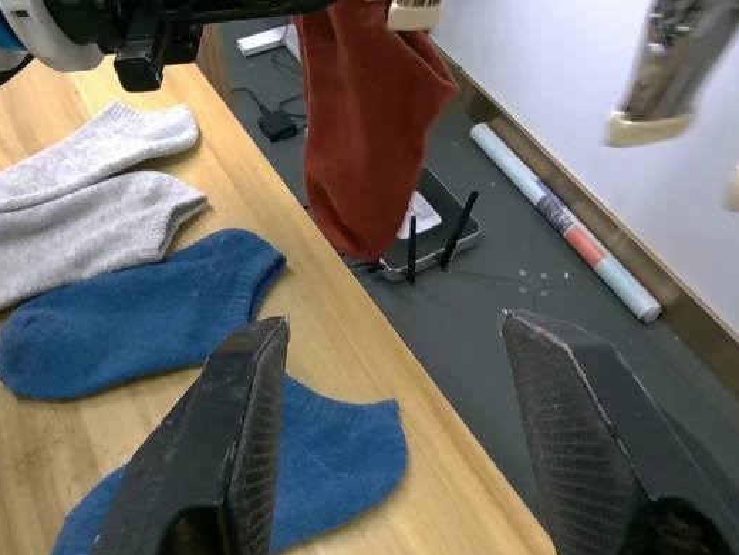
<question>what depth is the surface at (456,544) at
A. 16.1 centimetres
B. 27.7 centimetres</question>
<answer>B</answer>
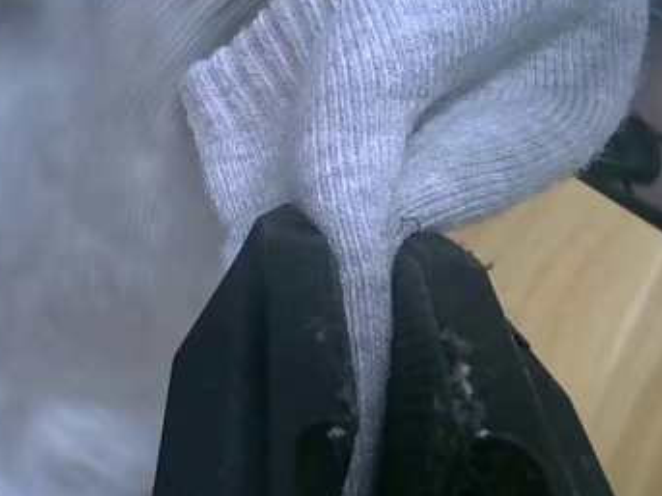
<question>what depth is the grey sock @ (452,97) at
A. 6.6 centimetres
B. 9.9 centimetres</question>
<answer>B</answer>
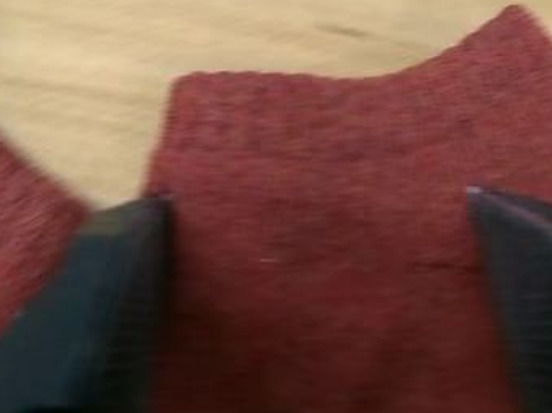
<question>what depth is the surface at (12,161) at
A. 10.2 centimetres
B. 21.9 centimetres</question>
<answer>A</answer>
